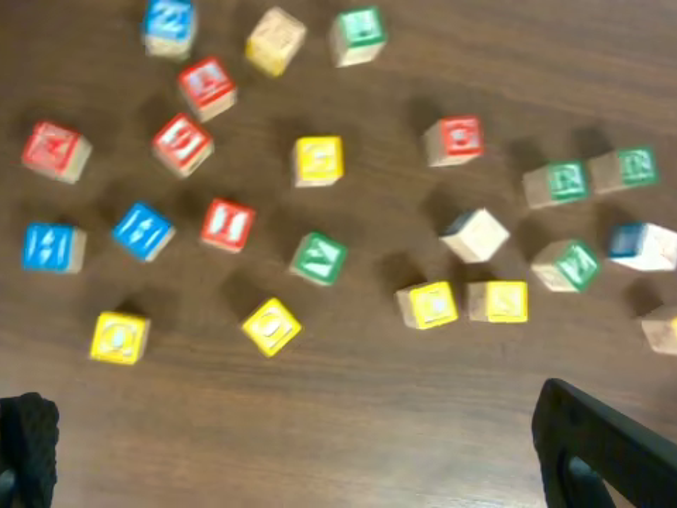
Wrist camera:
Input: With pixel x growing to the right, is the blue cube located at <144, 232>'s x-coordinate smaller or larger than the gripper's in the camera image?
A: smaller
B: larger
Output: A: smaller
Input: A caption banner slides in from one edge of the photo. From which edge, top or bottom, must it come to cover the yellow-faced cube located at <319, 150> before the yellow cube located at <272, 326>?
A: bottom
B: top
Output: B: top
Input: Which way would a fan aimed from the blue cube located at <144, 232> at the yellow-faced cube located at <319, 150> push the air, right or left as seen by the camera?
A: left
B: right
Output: B: right
